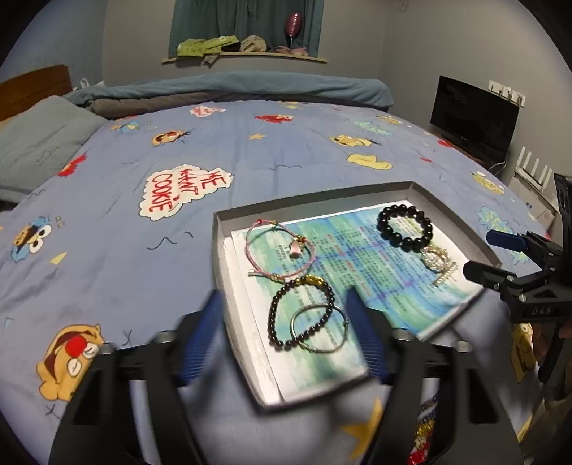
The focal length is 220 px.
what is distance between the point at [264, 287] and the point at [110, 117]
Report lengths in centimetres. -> 114.7 cm
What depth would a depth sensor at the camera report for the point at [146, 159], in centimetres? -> 39.8 cm
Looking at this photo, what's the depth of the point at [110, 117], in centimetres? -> 71.3 cm
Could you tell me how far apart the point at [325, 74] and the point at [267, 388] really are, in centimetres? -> 256.0 cm
